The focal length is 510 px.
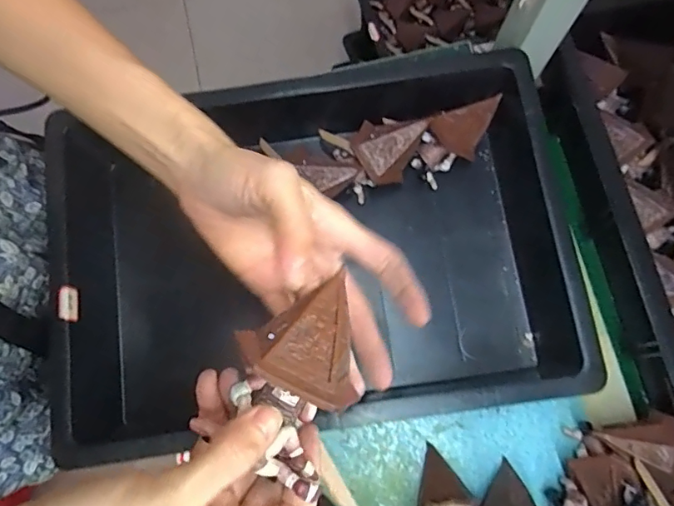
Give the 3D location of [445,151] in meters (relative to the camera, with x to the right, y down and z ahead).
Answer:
(0.110, -0.103, 0.516)

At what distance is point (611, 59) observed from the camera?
54.2cm

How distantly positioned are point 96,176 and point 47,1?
0.282 metres

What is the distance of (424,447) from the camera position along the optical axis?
1.600 ft

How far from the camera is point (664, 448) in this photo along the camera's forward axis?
42.1 centimetres

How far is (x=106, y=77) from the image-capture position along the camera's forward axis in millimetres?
284

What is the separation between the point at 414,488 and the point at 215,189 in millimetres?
362

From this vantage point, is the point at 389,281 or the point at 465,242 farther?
the point at 465,242

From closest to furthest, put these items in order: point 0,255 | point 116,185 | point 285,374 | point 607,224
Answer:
point 285,374 → point 0,255 → point 607,224 → point 116,185

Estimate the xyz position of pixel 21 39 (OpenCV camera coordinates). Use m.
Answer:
(-0.180, -0.122, 0.290)

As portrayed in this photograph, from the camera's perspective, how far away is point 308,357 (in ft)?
0.785

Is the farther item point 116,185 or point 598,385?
point 116,185

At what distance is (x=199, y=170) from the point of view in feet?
0.899

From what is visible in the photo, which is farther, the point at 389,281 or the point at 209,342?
the point at 209,342

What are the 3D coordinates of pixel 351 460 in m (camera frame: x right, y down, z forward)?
(0.014, 0.199, 0.487)

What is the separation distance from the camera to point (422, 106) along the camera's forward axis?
503mm

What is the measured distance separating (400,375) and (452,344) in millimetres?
60

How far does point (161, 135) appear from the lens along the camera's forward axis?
28.4 centimetres

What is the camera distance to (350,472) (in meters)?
0.484

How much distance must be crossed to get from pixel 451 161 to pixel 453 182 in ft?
0.080

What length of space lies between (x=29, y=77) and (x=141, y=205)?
25.3 centimetres

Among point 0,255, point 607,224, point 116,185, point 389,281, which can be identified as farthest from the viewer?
point 116,185

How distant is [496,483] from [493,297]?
0.172 metres
